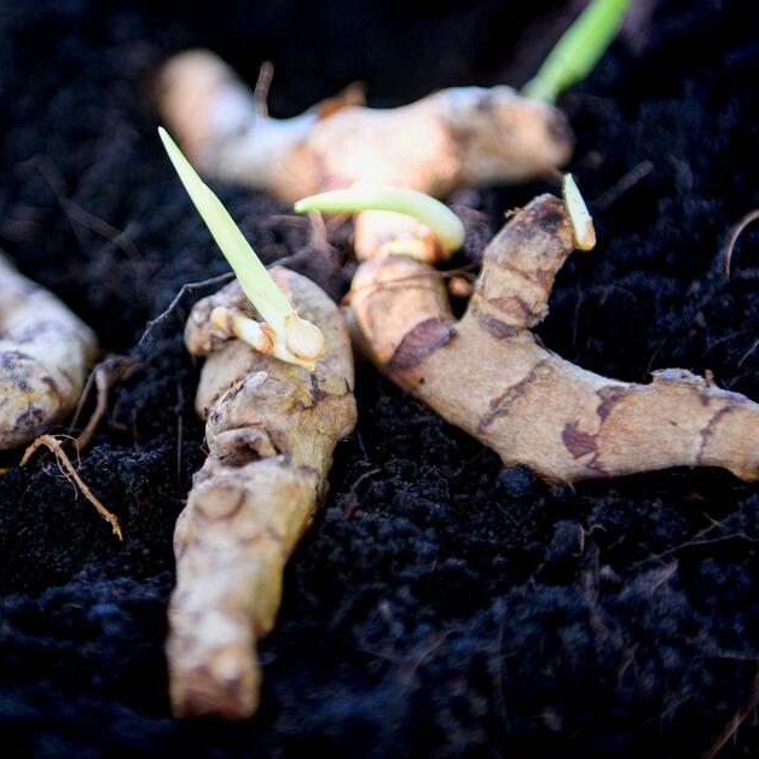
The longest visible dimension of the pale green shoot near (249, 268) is 38 millimeters.
